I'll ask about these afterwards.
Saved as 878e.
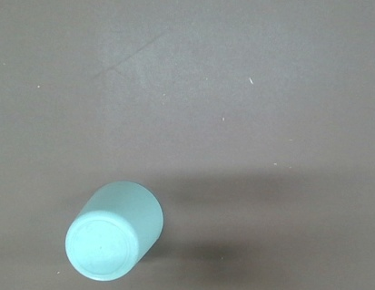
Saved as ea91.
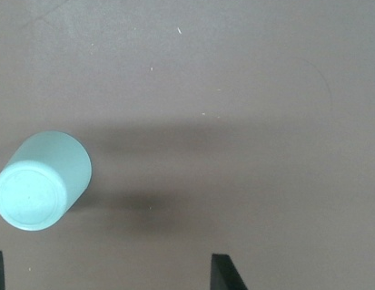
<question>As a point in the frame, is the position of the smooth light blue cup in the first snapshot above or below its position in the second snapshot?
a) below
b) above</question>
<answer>a</answer>
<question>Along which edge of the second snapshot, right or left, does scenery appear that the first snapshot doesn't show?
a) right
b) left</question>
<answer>a</answer>
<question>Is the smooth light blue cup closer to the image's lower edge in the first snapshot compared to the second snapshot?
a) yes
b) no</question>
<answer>a</answer>
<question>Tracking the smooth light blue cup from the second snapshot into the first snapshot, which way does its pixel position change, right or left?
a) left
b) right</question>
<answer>b</answer>
